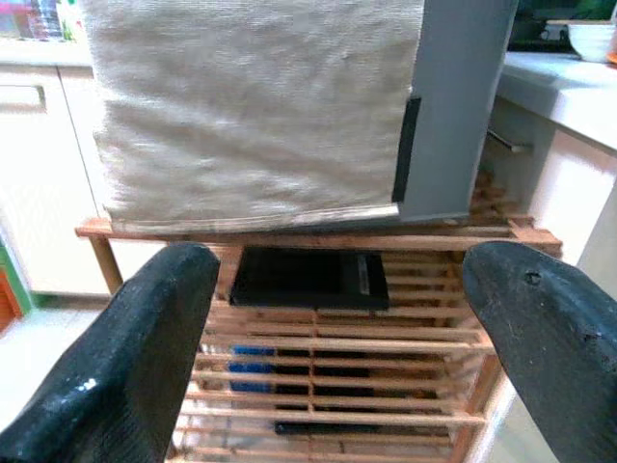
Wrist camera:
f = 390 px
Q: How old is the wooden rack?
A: I can't tell the rack's age from a photo.
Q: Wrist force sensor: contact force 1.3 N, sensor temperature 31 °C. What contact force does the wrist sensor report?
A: 1.3 N
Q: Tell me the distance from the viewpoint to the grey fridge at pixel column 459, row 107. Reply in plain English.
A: I'd say 0.398 metres.
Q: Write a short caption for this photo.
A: A robot gripper faces a slatted wooden rack with a large silver-grey object on top in a room with pale cabinets.
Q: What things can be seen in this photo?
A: Two dark gripper fingers, a slatted wooden rack, a large silver-grey boxy object, a flat black object, something blue, pale cabinets and a white bowl.
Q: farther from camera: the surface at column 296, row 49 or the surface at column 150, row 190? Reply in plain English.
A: The more distant is the surface at column 150, row 190.
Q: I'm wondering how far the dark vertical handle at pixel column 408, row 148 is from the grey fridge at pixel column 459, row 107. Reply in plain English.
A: It's about 0.064 metres.
